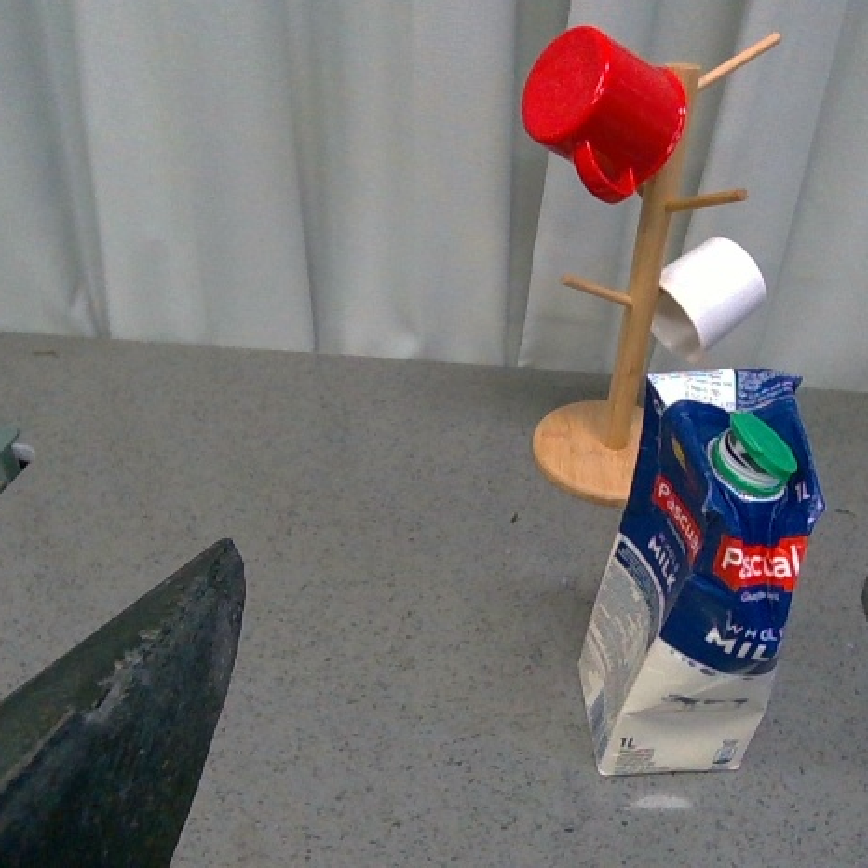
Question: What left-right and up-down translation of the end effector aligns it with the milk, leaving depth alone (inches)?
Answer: Right 3.0 in / down 4.8 in

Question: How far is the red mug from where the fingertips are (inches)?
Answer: Approx. 13.8 in

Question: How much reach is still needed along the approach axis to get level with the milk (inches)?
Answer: Approx. 5.5 in

